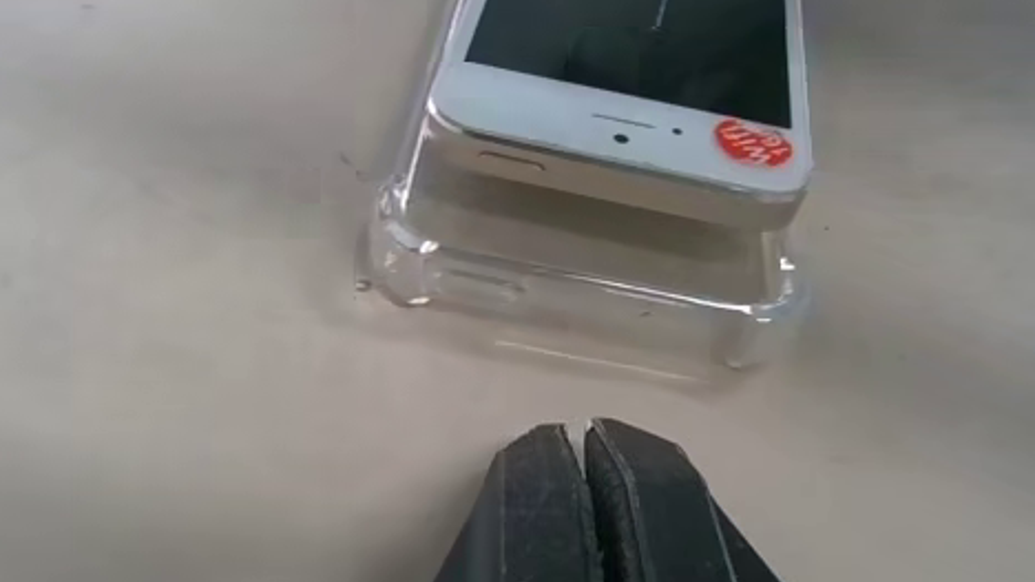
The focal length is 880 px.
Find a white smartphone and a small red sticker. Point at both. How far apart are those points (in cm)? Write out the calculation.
White smartphone: at (622, 63), depth ~ 12.3 cm
Small red sticker: at (750, 144), depth ~ 11.4 cm
Gap across the image ~ 2.1 cm
Depth gap = 12.3 - 11.4 = 0.9 cm
Straight-line distance = sqrt(gap across the image**2 + depth gap**2) = sqrt(2.1**2 + 0.9**2) = 2.3 cm
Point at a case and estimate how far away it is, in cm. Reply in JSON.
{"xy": [569, 273], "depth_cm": 11.5}
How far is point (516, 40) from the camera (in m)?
0.122
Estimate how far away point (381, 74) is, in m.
0.141
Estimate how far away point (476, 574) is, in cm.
6.8
